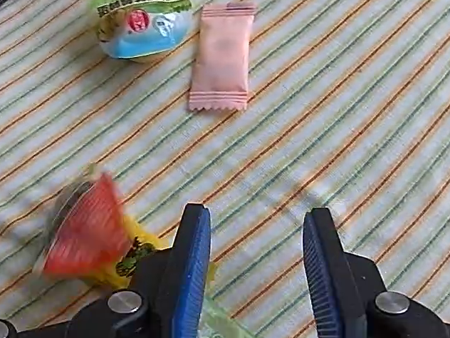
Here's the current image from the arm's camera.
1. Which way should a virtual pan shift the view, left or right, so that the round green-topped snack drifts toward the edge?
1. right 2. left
1
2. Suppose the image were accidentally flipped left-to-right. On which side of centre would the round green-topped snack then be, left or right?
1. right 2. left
1
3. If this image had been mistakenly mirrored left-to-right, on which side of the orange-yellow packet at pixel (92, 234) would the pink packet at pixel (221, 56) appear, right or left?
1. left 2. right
1
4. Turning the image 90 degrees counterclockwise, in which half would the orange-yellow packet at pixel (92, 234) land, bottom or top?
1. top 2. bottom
2
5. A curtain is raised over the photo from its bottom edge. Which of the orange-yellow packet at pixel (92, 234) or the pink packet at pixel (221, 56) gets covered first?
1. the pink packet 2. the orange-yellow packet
2
